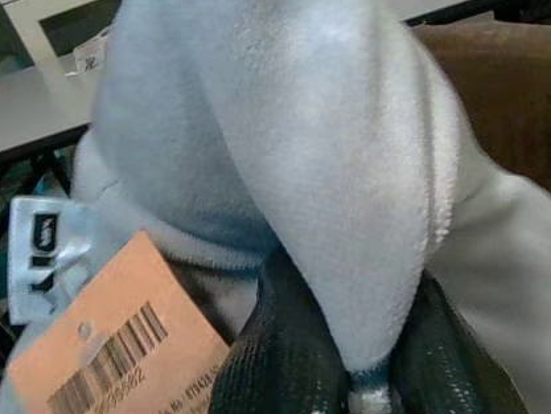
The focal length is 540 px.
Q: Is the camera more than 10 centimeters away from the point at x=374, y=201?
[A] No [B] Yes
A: [A] No
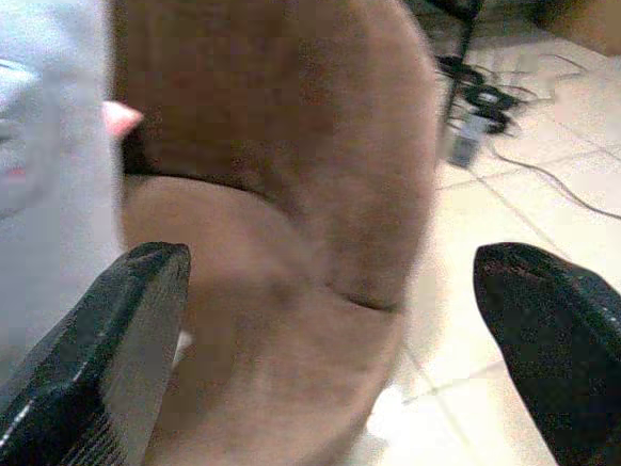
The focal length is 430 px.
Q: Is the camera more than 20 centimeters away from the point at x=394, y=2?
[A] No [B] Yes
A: [B] Yes
